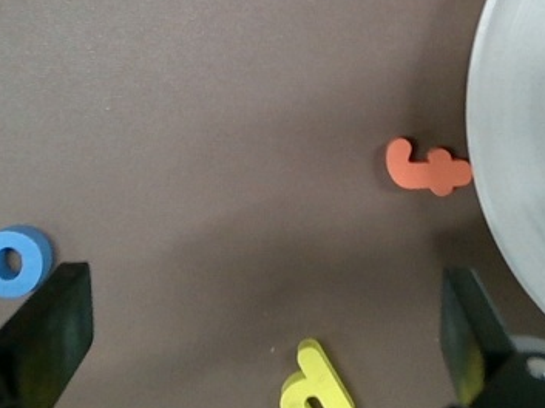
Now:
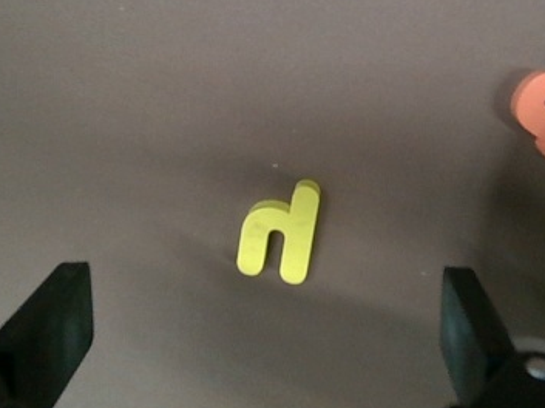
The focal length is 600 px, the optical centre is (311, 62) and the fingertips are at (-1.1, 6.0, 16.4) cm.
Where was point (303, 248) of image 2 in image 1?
[337, 396]
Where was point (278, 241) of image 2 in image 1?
[317, 405]
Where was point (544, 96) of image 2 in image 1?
[405, 158]
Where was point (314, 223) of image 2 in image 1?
[330, 371]
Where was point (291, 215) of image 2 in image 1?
[309, 378]
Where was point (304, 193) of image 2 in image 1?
[305, 355]
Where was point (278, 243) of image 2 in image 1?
[318, 406]
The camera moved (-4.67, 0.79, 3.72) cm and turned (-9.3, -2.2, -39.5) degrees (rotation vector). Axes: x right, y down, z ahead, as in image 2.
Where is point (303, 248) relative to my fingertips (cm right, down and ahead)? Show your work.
Same point in image 1: (337, 396)
Lens distortion: small
Without the rotation = (337, 396) rotated by (9.3, 2.2, 39.5) degrees = (184, 237)
Shift in x = 184 - 303 = -119 px
Pixels from centre = 184 - 311 = -127 px
Depth = (focal length * move right - pixels from centre * move ahead) / shift = (600 * (-4.67) - (-127) * 3.72) / (-119) = (-2802 - (-472.44)) / (-119) = -2329.56 / (-119) = 19.6 cm
Right of the camera = (x - centre x) * depth / focal length = (303 - 311) * 19.6 / 600 = -0.3 cm
Down from the camera = (y - centre y) * depth / focal length = (248 - 62) * 19.6 / 600 = 6.1 cm
From the fingertips = (right, down, depth) - fingertips = (-0.3, 6.1, 19.6) - (-1.1, 6.0, 16.4) = (0.8, 0.1, 3.2) cm
Would the fingertips close on that exact spot? no
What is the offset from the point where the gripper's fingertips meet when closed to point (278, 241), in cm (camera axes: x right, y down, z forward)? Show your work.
Same point in image 1: (317, 405)
Lens distortion: small
Without the rotation = (317, 405) rotated by (9.3, 2.2, 39.5) degrees = (164, 231)
Shift in x = 164 - 278 = -114 px
Pixels from centre = 164 - 311 = -147 px
Depth = (focal length * move right - pixels from centre * move ahead) / shift = (600 * (-4.67) - (-147) * 3.72) / (-114) = (-2802 - (-546.84)) / (-114) = -2255.16 / (-114) = 19.8 cm
Right of the camera = (x - centre x) * depth / focal length = (278 - 311) * 19.8 / 600 = -1.1 cm
Down from the camera = (y - centre y) * depth / focal length = (241 - 62) * 19.8 / 600 = 5.9 cm
From the fingertips = (right, down, depth) - fingertips = (-1.1, 5.9, 19.8) - (-1.1, 6.0, 16.4) = (0.0, -0.1, 3.4) cm
Would the fingertips close on that exact spot? no
